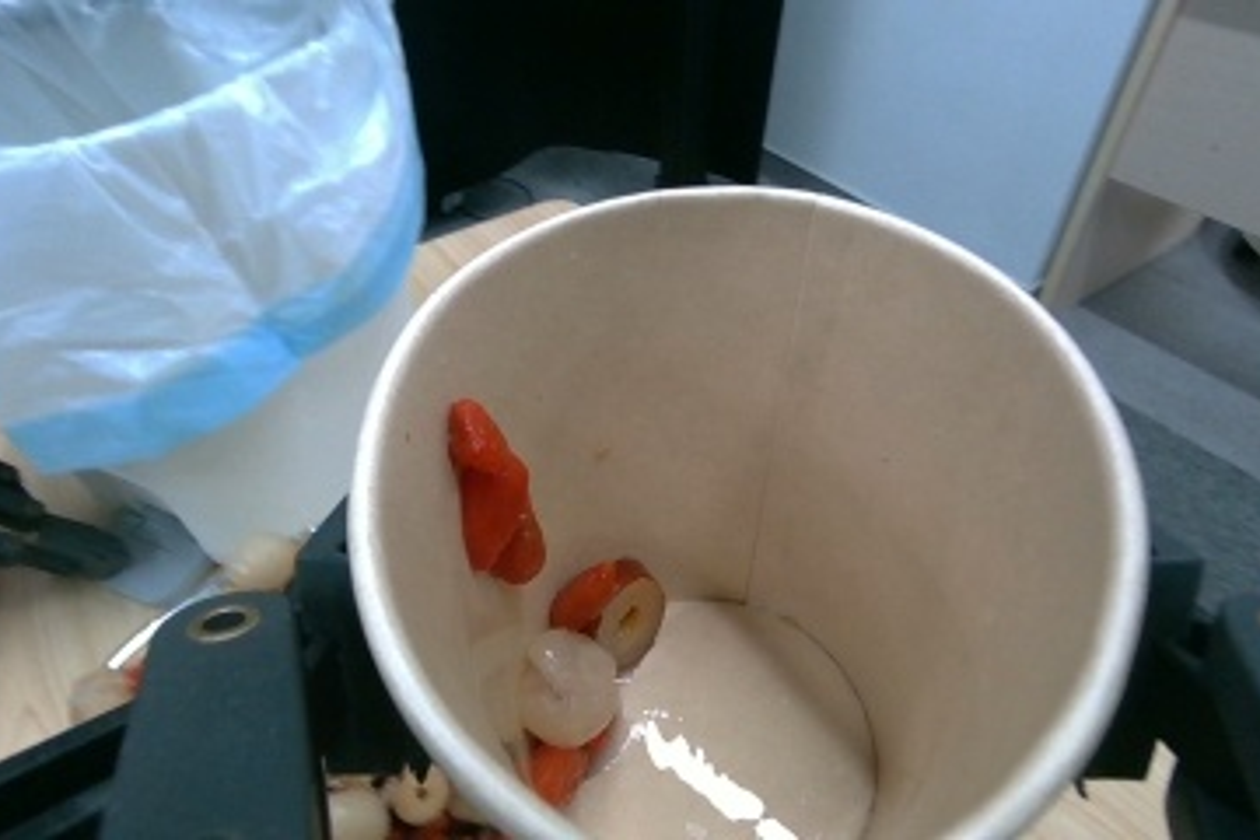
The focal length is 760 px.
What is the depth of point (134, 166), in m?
0.26
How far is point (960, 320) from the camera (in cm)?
9.1
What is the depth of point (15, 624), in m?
0.39
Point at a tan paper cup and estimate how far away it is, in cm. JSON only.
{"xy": [806, 418], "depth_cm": 12.7}
